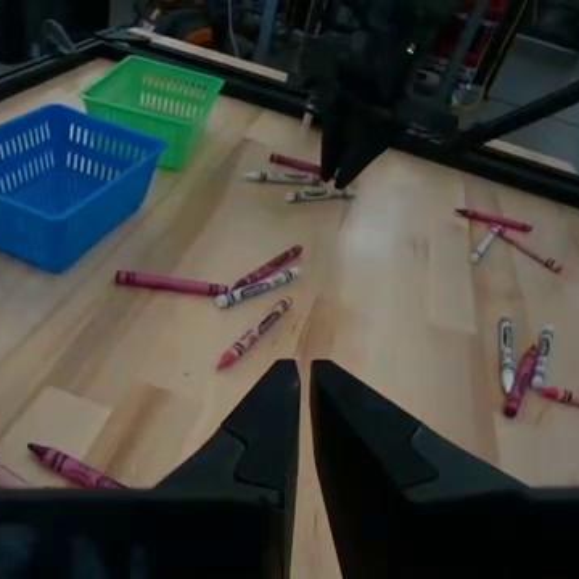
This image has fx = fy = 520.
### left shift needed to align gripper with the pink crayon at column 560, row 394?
no

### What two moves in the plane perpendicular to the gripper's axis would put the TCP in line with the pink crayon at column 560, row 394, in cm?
right 21.0 cm, then down 14.6 cm

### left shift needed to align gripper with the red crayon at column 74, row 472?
yes

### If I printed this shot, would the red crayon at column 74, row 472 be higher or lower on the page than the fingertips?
lower

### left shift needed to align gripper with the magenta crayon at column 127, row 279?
yes

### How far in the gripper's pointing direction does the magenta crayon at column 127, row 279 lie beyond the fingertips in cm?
26.2 cm

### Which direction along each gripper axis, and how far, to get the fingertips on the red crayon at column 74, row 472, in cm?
left 10.4 cm, then down 11.6 cm, then forward 11.6 cm

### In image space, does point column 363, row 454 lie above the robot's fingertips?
no

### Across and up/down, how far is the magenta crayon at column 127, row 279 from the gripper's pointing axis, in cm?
left 10.9 cm, then down 6.3 cm

